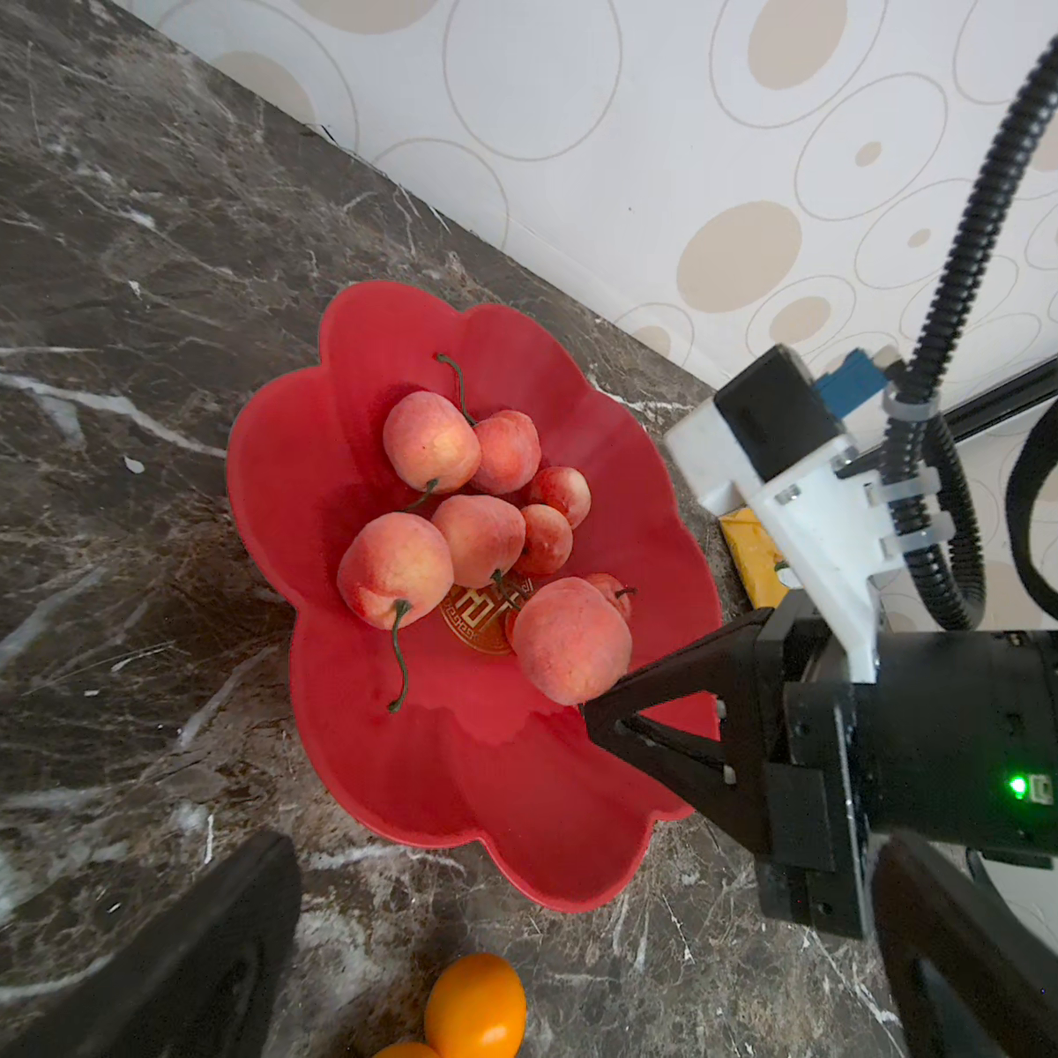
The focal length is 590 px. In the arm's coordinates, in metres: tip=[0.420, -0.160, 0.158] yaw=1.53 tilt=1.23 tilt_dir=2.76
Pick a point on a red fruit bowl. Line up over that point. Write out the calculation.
Red fruit bowl: at (482, 765)
Spot straight below the gripper: (255, 923)
Error right in the picture: about 0.068 m
Error up in the picture: about 0.054 m
Picture right, in the arm's axes = (cos(yaw), sin(yaw)) = (cos(1.53), sin(1.53)) = (0.041, 0.999)
Picture up, in the arm's axes = (-sin(yaw), cos(yaw)) = (-0.999, 0.041)
Move = error right * picture right + error up * picture up = 0.068 * (0.041, 0.999) + 0.054 * (-0.999, 0.041) = (-0.051, 0.070) m
Goal = tip + move = (0.420, -0.160) + (-0.051, 0.070) = (0.369, -0.090) m
Distance to move = sqrt((-0.051)^2 + 0.070^2) = 0.087 m
Lined up before moving (within 0.02 m)? 0.087 >= 0.02, so no
